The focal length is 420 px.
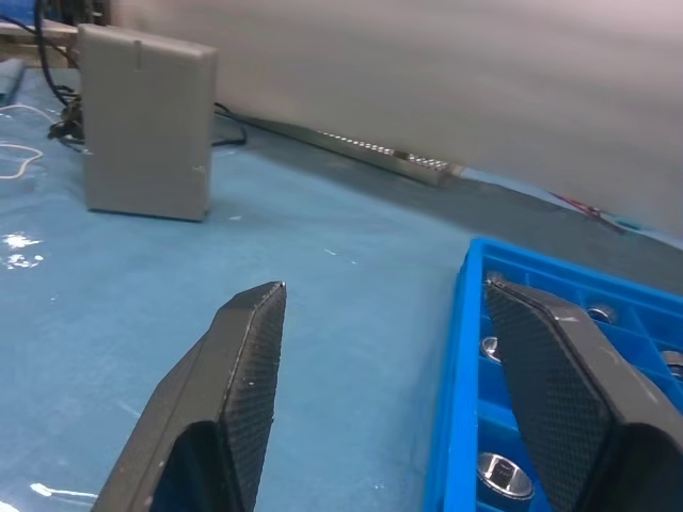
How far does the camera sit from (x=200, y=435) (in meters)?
0.060

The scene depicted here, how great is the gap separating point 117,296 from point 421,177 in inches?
22.29

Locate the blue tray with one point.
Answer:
(459, 353)

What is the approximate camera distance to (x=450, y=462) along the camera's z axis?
174 mm

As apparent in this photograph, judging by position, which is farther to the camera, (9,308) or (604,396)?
(9,308)

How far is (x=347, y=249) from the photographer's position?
46.3cm

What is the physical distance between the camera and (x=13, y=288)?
308 millimetres

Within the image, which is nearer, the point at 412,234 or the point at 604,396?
the point at 604,396

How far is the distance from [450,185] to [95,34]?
23.42 inches

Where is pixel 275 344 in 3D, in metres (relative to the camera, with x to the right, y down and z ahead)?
(-0.014, 0.018, 0.091)

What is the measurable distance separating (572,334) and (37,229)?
45.1 cm

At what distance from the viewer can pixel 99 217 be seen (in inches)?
16.83

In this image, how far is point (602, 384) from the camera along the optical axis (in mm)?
63

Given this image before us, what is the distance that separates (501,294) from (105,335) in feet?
0.898

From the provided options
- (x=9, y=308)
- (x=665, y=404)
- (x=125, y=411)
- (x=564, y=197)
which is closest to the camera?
(x=665, y=404)

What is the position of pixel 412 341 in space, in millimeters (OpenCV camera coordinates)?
(55, 66, 335)

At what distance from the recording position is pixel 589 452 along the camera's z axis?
0.207 feet

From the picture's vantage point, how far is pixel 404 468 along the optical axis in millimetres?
231
